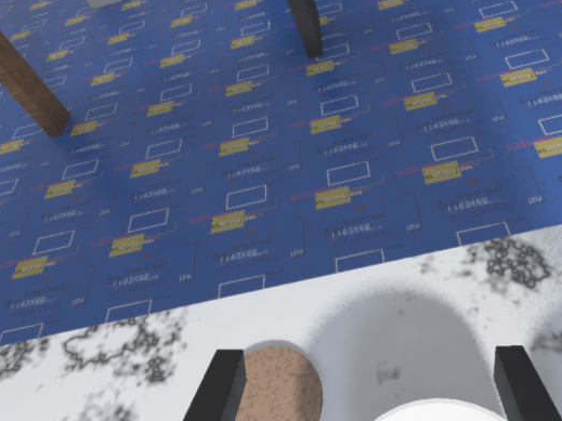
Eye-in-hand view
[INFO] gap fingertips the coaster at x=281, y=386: 31.9 cm
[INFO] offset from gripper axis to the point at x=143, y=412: 18.5 cm to the left, then 24.5 cm down
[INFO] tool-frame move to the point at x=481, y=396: 8.9 cm to the right, then 19.3 cm down, then 19.9 cm forward
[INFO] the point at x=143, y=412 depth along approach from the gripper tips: 23.3 cm
